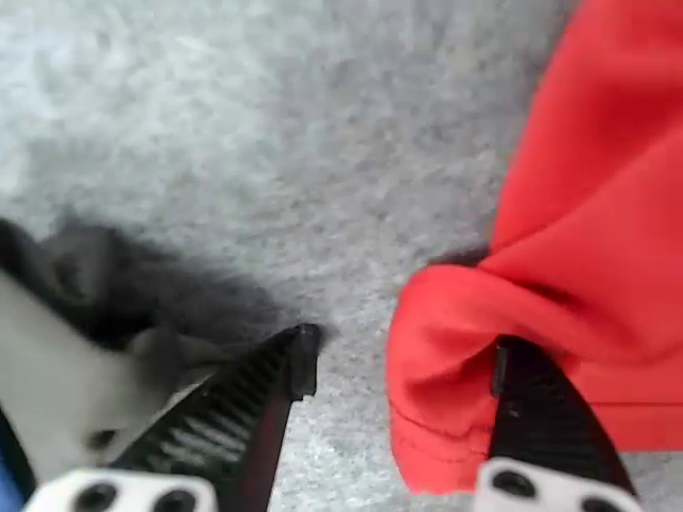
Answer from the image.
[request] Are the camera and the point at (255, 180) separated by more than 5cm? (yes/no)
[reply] Yes
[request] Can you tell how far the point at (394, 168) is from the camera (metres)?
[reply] Maybe 0.094m.
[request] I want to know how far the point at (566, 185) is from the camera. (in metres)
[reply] I'd estimate 0.091m.
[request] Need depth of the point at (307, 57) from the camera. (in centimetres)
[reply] The depth is 8.3cm.
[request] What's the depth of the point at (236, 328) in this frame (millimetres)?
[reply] Close to 115mm.
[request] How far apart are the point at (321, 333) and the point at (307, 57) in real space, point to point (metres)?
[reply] That's roughly 0.062m.
